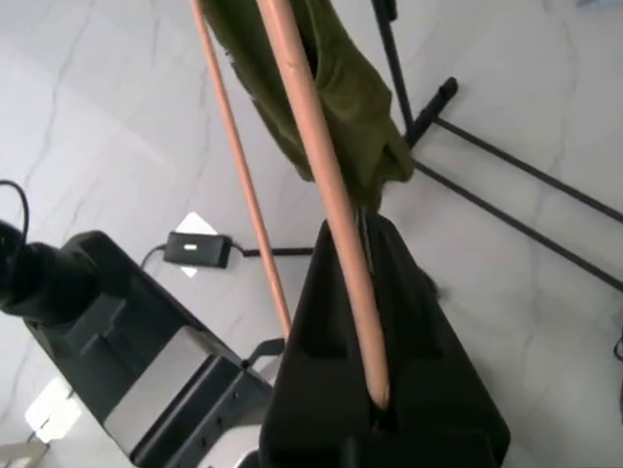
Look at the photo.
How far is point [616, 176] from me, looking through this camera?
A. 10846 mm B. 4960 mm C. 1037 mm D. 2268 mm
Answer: C
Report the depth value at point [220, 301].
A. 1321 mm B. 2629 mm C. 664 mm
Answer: A
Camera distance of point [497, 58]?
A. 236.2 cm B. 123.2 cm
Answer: B
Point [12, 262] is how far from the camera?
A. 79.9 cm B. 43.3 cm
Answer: B
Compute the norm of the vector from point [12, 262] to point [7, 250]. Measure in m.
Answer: 0.013 m
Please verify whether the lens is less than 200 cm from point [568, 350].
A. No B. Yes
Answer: B
